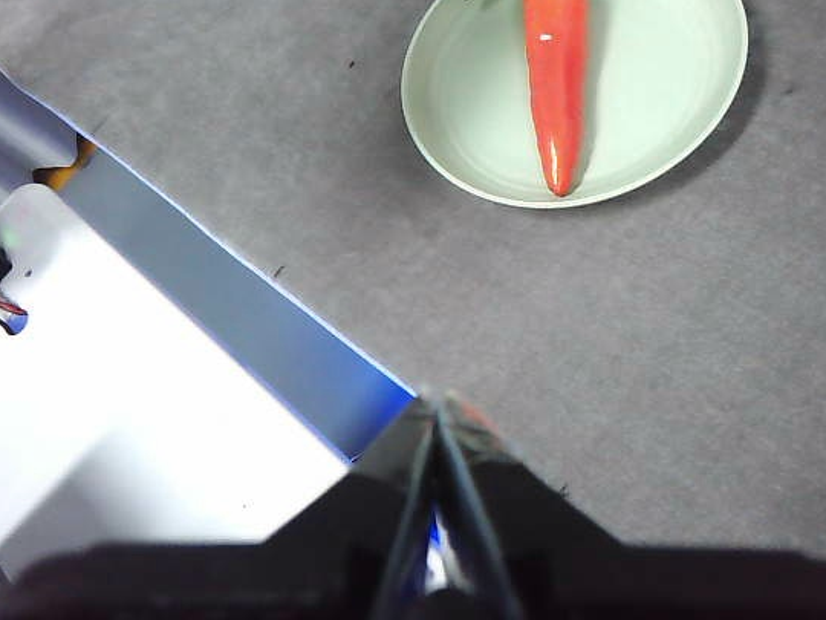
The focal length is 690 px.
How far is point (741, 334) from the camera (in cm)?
33.8
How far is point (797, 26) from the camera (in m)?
0.390
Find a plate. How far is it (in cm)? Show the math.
Pixel: (667, 29)
Endpoints: (407, 124), (744, 13)
Span in the image = sqrt((744 - 407)^2 + (124 - 13)^2) = 355 px
True span ≈ 19.6 cm
Depth = focal length * true span / span in the image = 690 * 19.6 / 355 = 38.1 cm
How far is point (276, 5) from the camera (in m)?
0.523
